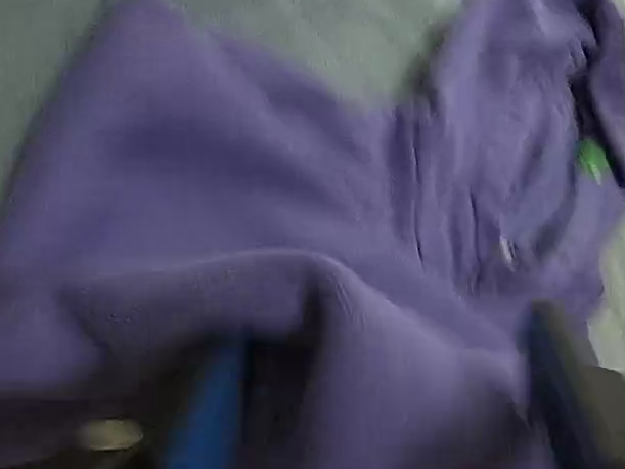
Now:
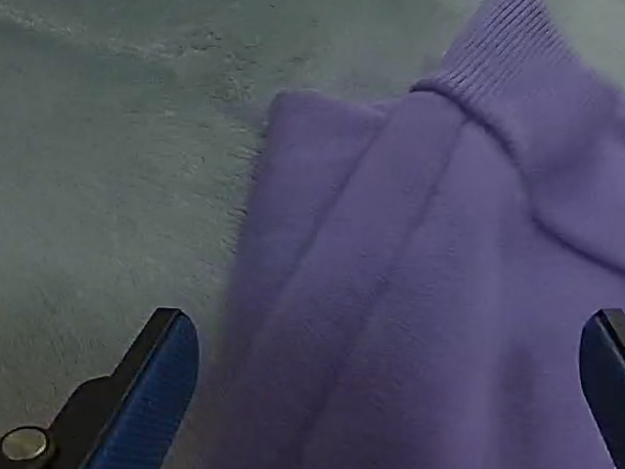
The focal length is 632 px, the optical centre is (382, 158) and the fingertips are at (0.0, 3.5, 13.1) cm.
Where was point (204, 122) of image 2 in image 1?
out of view
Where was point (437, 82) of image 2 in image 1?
[227, 36]
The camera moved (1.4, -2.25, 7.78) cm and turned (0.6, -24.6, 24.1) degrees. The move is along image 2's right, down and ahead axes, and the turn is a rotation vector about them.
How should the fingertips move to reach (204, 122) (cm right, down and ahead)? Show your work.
In image 1: out of view, so can't triangulate
Depth by eye ≈ 17.4 cm
Right of the camera ≈ -5.1 cm
Down from the camera ≈ -1.0 cm
From the fingertips = (right, down, depth) − fingertips = (-5.1, -1.0, 17.4) − (0.0, 3.5, 13.1) = (-5.1, -4.5, 4.3) cm
Between the fingers? no
